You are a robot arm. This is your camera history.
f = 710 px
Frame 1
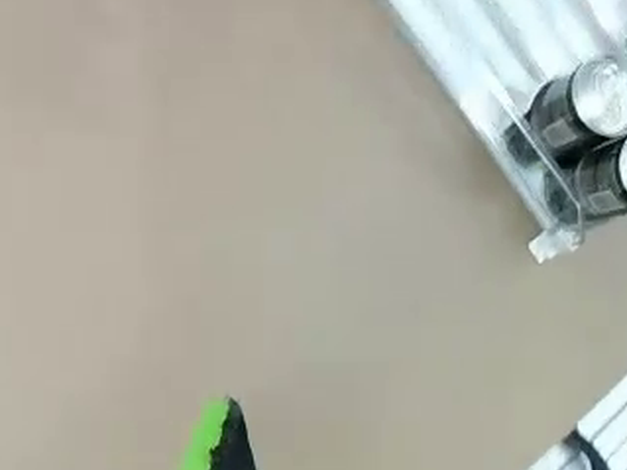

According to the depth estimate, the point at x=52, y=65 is 49.5 cm from the camera.
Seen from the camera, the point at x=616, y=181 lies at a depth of 41.7 cm.
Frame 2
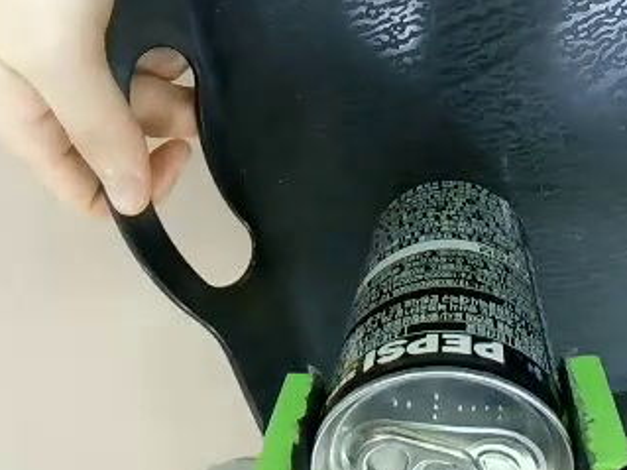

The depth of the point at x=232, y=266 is 49.4 cm.
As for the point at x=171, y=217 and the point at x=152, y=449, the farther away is the point at x=152, y=449.
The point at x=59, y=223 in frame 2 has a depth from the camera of 50.4 cm.
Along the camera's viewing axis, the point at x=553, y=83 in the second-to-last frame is 44.5 cm out.
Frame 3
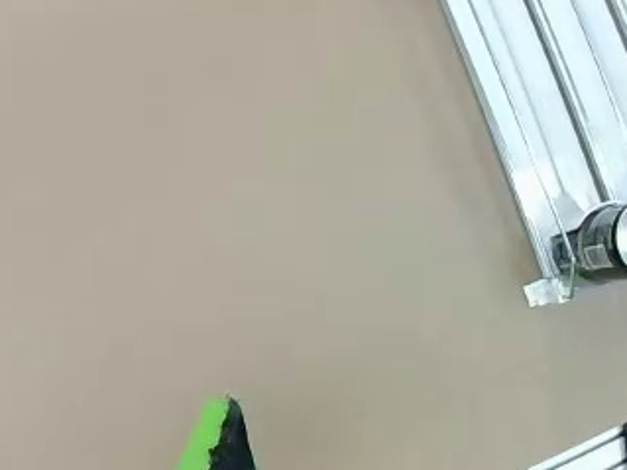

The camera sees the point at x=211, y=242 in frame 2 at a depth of 48.8 cm.
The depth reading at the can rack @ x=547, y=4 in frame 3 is 55.0 cm.
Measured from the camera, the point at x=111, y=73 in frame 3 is 53.8 cm away.
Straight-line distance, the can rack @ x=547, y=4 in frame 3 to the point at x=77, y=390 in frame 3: 49.0 cm.
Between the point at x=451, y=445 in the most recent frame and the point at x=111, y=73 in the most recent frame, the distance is 39.4 cm.
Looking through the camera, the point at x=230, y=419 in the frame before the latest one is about 55.5 cm away.
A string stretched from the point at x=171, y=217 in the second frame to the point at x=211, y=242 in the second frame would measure 3.2 cm.
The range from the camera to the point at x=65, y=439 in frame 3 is 51.7 cm.
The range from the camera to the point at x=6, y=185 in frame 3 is 52.9 cm.
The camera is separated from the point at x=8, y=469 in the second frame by 64.4 cm.
